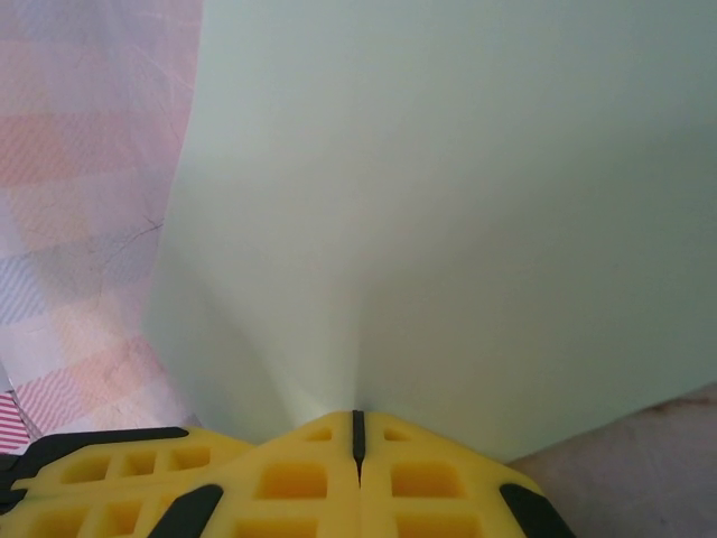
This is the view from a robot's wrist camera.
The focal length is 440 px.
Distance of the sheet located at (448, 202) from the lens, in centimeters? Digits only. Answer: 6.5
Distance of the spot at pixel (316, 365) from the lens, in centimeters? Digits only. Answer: 10.0
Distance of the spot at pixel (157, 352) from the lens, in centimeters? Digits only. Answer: 16.6
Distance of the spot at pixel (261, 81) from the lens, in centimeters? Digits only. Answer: 8.2
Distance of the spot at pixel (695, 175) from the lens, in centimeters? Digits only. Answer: 4.5
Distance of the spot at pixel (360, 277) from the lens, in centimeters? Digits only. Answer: 8.2
